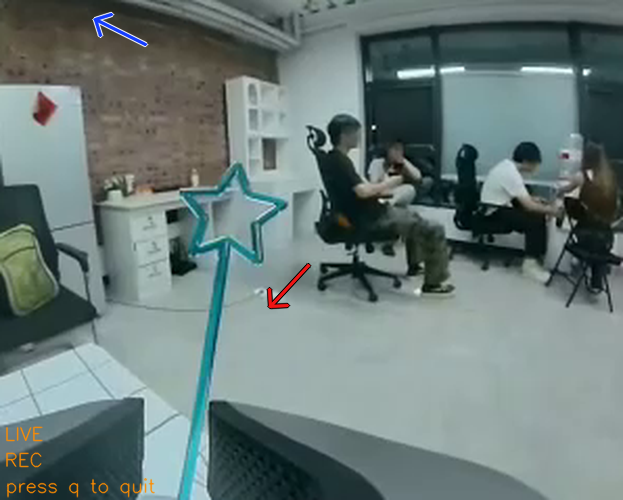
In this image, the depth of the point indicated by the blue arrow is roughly 1.71 meters.
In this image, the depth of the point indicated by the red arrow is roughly 2.13 meters.
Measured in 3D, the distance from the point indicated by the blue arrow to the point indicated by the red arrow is 2.60 meters.
